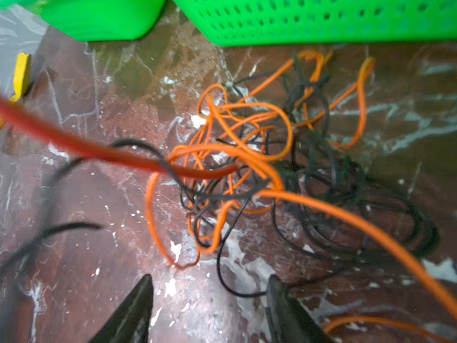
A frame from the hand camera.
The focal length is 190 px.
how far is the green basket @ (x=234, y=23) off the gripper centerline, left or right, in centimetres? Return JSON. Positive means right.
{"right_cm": 2.0}
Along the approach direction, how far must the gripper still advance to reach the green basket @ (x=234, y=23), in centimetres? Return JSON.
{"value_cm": 9.5}
